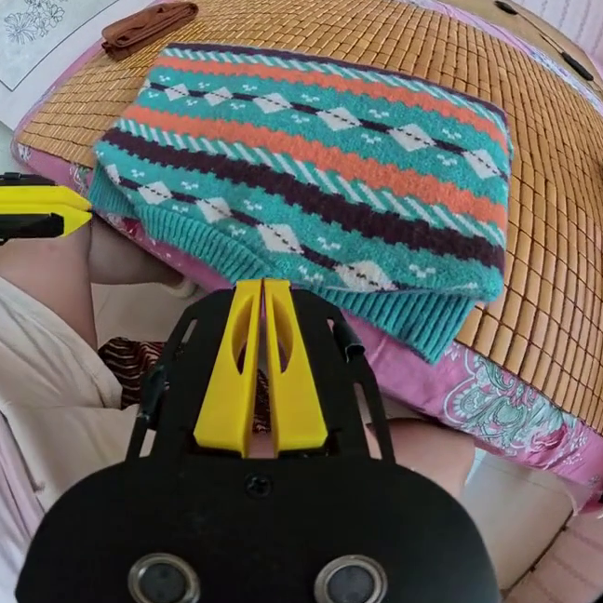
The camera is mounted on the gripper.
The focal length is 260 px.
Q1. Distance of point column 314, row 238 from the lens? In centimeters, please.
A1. Its depth is about 23 cm.

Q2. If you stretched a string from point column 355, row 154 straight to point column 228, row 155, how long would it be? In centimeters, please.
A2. Looks like 14 cm.

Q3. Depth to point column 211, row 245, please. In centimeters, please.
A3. Depth: 25 cm.

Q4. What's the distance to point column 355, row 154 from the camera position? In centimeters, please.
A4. Around 23 cm.

